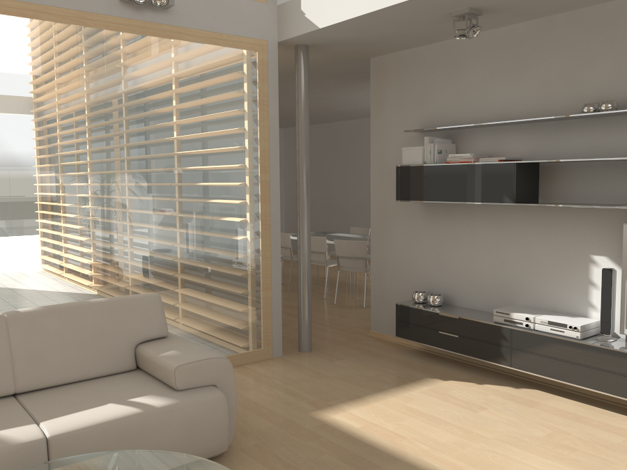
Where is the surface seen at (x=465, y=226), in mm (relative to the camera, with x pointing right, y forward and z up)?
(1268, 5118, 70)

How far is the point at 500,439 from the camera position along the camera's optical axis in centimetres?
364

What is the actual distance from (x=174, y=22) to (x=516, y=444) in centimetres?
374

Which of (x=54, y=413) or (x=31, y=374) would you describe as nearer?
(x=54, y=413)

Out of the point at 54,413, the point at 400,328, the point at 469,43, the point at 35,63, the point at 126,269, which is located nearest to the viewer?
the point at 54,413

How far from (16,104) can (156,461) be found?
2.63 m

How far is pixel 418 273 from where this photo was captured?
220 inches

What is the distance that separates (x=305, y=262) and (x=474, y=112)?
1.91 meters

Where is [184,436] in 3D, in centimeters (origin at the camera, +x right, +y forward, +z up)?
(-65, 316, -103)

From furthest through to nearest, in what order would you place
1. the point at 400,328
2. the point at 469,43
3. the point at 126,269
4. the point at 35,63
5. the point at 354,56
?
1. the point at 354,56
2. the point at 400,328
3. the point at 469,43
4. the point at 126,269
5. the point at 35,63

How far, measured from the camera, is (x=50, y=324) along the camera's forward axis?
344cm

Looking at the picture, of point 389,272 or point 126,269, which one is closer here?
point 126,269

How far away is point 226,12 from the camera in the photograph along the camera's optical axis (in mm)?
4904

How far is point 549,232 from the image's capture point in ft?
14.8

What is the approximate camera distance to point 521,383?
15.2ft

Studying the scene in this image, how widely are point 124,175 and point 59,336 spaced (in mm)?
1449

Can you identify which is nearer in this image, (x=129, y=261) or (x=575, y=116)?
(x=575, y=116)

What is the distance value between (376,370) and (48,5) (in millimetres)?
3563

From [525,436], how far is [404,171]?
2.39m

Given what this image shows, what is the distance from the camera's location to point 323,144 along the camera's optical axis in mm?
12652

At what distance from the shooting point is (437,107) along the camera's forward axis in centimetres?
529

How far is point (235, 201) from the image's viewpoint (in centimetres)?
506

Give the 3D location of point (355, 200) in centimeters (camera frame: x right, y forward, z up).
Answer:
(82, 1196, 67)
